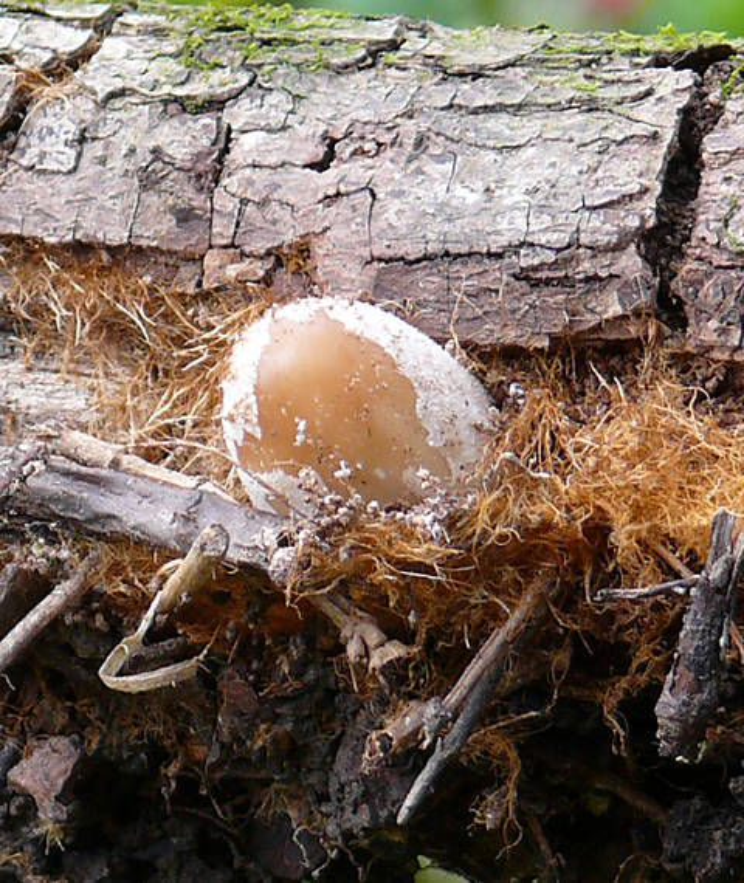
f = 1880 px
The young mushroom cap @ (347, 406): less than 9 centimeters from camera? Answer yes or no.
No
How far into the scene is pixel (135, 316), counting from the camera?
15.1 centimeters
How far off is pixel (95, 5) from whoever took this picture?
15.9 centimeters
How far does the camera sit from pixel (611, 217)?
13.8 centimeters
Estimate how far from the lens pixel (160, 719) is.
15.0 centimeters
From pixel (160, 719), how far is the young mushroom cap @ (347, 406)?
3.4 centimeters
